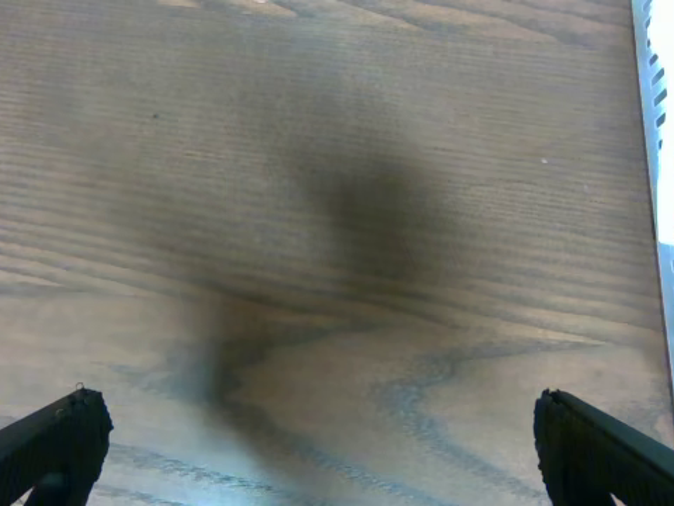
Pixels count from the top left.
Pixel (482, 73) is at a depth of 27.2 cm.
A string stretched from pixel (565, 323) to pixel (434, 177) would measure 9.9 cm.
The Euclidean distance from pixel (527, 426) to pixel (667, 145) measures 16.5 cm.
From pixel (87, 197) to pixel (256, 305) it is 10.8 cm.
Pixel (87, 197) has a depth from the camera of 23.3 cm.
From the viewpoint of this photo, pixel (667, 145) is 24.7 cm away.
